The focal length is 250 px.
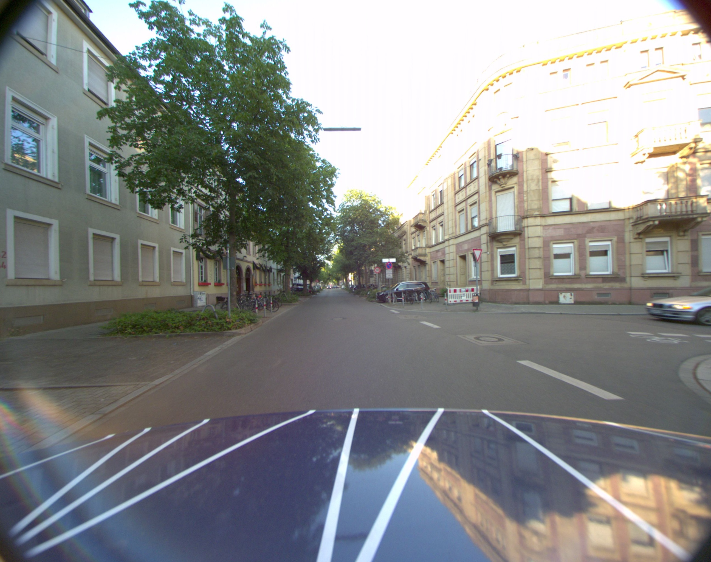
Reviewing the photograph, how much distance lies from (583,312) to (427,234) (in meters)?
15.6

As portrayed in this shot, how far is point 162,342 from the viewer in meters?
7.62

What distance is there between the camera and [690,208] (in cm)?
1184

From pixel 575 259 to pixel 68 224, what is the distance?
23324mm

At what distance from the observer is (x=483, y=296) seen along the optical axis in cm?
1654

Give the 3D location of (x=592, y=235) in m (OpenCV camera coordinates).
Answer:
(12.88, -2.67, 13.68)

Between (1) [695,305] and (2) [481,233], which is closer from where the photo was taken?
(1) [695,305]

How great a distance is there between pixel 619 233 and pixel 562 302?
4.53 m

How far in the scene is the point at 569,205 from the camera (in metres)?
14.2

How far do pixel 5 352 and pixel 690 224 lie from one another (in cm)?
2587

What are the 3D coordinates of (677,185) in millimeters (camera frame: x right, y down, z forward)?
(16028, -4898, 12490)

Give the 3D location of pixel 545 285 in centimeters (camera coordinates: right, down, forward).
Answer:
(1082, 9, 1434)

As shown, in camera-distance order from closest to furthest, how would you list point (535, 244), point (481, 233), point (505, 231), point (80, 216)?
point (80, 216) < point (535, 244) < point (505, 231) < point (481, 233)

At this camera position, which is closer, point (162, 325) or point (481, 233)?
point (162, 325)

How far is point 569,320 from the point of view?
1003 centimetres

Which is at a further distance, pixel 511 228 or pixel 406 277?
pixel 406 277

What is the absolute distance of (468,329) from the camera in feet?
28.3

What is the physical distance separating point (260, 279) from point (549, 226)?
31.3 m

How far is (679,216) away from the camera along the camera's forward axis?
1178cm

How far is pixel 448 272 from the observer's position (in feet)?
70.7

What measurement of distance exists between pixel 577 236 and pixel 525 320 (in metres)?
7.49

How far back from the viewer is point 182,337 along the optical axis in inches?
311

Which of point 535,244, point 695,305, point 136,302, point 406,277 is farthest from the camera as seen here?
point 406,277
